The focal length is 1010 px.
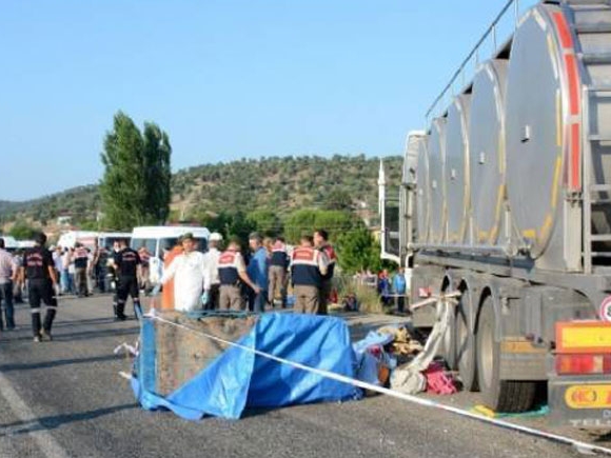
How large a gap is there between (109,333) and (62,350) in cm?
283

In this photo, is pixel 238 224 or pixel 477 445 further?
pixel 238 224

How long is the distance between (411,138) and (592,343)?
9424mm

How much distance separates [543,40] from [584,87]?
0.83m

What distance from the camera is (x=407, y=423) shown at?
29.2 ft

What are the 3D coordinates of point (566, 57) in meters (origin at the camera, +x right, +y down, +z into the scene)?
(1.89, -1.25, 7.45)

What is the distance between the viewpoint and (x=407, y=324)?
16606mm

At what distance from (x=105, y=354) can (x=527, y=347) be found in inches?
300

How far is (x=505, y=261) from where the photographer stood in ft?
30.7

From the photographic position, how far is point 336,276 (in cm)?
2769

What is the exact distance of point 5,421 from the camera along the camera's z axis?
9090 mm

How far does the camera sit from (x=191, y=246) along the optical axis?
44.6 feet

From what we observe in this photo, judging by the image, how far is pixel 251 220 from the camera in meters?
62.3

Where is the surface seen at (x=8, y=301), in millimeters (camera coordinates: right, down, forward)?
(-5545, 1360, 18724)

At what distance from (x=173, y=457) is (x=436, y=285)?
6.05 m

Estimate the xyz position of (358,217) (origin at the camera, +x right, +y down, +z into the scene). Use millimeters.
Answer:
(3260, -711, 62427)

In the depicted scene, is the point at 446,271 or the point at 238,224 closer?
the point at 446,271

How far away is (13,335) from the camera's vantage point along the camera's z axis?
1794 cm

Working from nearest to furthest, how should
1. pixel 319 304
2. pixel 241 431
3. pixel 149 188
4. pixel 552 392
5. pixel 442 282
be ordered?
pixel 552 392 → pixel 241 431 → pixel 442 282 → pixel 319 304 → pixel 149 188

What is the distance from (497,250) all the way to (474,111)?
6.15ft

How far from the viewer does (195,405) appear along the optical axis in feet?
30.7

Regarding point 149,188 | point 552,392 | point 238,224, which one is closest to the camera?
point 552,392

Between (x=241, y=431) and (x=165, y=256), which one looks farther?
(x=165, y=256)
